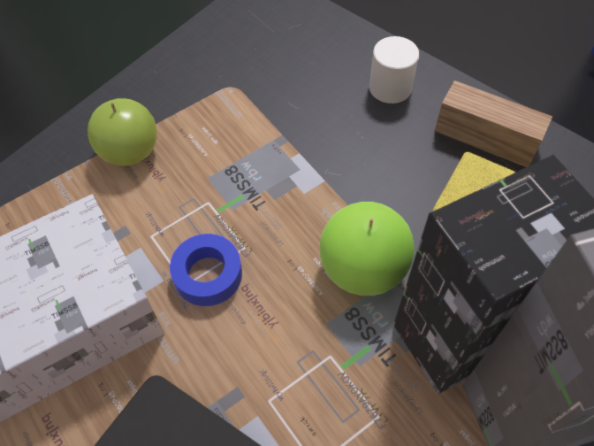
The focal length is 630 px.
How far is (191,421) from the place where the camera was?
453mm

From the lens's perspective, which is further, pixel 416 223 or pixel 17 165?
pixel 17 165

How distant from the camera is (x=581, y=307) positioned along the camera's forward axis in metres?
0.289

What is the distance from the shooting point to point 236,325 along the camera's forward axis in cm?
50.3

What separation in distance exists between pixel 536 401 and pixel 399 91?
339 millimetres

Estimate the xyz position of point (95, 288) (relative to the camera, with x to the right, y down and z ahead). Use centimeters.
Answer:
(-14.1, 4.6, 44.6)

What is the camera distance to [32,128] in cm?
158.4

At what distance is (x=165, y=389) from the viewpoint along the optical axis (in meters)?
0.465

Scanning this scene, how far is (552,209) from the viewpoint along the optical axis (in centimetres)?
35.9

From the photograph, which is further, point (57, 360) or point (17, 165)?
point (17, 165)

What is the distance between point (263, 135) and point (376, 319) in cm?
20.9

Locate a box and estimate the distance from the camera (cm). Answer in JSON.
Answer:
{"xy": [487, 265], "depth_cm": 34.1}

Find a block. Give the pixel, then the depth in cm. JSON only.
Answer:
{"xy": [491, 123], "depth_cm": 56.0}

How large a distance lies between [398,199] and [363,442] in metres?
0.213

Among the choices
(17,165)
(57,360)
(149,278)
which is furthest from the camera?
(17,165)

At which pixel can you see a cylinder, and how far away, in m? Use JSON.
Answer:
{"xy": [393, 69], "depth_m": 0.582}

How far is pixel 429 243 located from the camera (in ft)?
1.233

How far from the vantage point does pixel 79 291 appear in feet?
1.460

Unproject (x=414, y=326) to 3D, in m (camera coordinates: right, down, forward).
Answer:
(0.085, 0.074, 0.458)

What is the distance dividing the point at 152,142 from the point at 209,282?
147 millimetres
